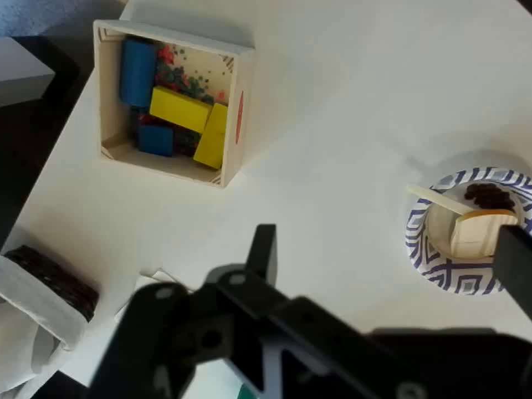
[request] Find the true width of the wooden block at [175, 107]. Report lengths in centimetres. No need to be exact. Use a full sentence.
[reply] From the image, the width of the wooden block at [175, 107] is estimated at 3 cm.
